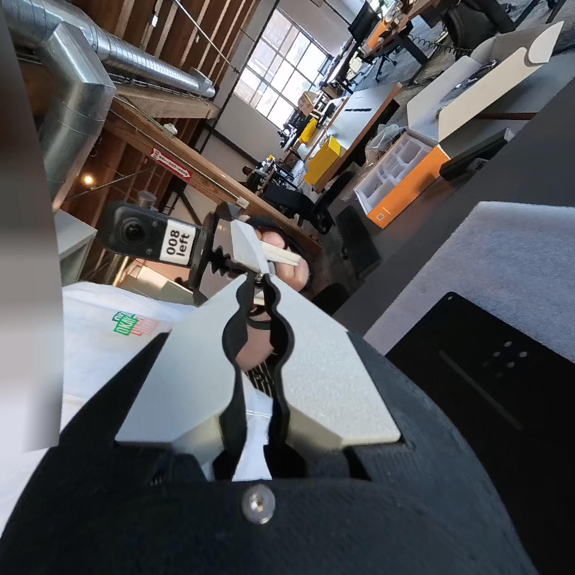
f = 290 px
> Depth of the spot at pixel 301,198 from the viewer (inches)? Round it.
113 in.
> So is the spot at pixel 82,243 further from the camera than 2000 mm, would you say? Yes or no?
Yes.
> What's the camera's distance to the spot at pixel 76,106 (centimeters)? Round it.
206 cm.
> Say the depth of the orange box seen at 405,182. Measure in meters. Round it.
1.04 m.
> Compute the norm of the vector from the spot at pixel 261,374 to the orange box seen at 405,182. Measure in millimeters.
888 mm.
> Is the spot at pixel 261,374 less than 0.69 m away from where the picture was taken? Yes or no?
Yes.
